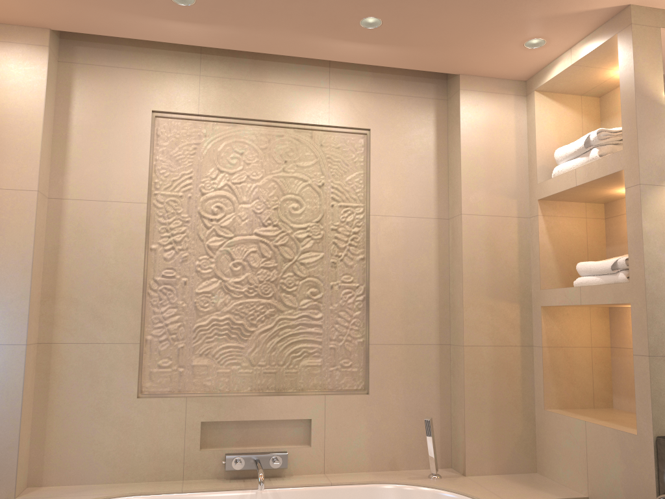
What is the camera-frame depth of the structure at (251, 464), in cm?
250.7
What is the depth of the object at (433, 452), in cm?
265.0
